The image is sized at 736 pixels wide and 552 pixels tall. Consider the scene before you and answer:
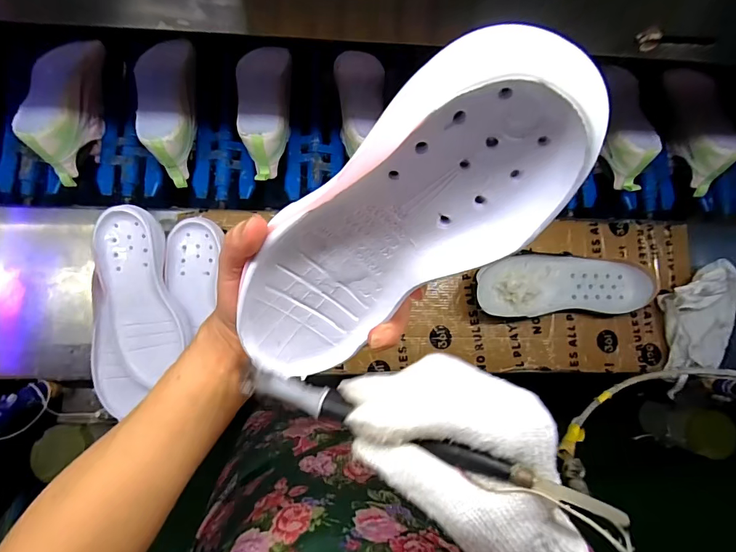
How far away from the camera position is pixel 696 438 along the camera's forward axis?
2.161 feet

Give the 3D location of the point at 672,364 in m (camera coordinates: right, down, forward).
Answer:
(0.448, 0.130, 0.605)

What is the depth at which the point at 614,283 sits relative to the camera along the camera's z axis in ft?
1.989

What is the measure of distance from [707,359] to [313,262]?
0.680m

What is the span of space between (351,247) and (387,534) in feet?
0.798

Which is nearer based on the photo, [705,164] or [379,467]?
[379,467]

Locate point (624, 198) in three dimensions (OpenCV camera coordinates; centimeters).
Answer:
(42.0, -12.8, 67.3)

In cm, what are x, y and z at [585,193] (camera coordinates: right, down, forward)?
(35.5, -13.5, 67.1)

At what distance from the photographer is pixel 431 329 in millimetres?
602

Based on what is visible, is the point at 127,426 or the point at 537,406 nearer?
the point at 537,406

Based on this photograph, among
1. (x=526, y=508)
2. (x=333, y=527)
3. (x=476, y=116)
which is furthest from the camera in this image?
(x=333, y=527)

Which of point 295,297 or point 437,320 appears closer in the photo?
point 295,297

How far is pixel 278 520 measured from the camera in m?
0.339

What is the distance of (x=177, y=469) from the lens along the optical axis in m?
0.270

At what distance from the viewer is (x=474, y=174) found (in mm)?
174

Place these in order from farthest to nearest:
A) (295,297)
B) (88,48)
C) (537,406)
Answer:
(88,48) → (295,297) → (537,406)

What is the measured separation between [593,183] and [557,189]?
0.606 m

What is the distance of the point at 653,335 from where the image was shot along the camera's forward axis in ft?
2.041

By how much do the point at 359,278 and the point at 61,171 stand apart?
54.9cm

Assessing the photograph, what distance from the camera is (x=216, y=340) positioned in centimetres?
27.6

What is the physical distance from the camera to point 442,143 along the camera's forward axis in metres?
0.167

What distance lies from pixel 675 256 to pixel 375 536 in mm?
614

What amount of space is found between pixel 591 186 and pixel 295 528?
0.644 meters
